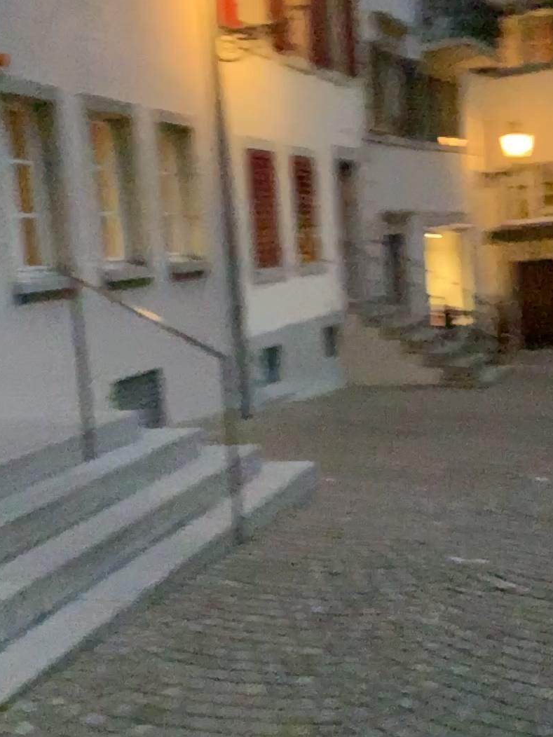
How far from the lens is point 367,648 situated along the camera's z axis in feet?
14.0

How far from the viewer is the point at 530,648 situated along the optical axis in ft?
13.9

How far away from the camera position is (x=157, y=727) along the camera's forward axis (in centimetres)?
354

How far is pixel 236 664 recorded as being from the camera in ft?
13.5
